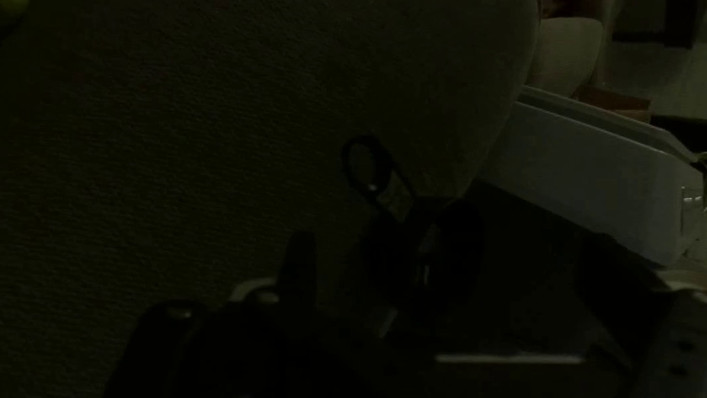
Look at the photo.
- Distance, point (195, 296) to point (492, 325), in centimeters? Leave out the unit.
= 38.1
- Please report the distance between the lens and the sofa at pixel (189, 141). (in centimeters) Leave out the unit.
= 24.5
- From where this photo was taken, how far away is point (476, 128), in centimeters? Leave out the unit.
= 35.6
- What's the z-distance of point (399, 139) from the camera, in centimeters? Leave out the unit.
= 29.9
